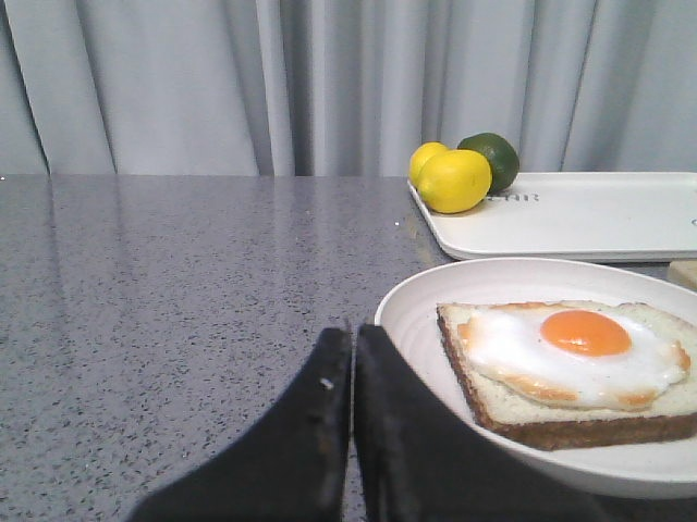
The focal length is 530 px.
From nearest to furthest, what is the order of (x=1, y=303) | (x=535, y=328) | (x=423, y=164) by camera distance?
(x=535, y=328) < (x=1, y=303) < (x=423, y=164)

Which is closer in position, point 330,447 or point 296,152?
point 330,447

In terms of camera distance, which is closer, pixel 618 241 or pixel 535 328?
pixel 535 328

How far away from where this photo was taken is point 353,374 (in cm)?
11.2

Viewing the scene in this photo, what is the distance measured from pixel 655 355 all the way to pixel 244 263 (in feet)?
0.954

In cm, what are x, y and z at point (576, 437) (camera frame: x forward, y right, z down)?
(22.4, 9.4, 8.4)

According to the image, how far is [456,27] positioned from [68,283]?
535mm

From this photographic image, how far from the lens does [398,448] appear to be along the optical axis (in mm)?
71

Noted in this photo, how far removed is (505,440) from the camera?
0.208 meters

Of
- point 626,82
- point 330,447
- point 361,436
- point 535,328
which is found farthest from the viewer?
point 626,82

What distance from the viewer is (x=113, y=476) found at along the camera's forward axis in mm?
217

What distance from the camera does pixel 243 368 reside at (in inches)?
11.31

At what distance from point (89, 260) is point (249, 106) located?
12.54 inches

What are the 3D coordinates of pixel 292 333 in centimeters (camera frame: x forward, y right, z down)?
(32.2, -3.4, 5.8)

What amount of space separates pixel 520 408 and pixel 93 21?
0.641 metres

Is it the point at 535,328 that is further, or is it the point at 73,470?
the point at 535,328

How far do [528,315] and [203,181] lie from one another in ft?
1.695

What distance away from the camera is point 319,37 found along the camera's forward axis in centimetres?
65.5

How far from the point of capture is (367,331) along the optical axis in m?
0.114

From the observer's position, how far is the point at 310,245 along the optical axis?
0.471m

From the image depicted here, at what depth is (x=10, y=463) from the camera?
0.224 meters

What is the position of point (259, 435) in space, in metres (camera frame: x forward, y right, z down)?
(0.074, -0.012, 0.027)

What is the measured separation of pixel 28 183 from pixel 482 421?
0.678 metres
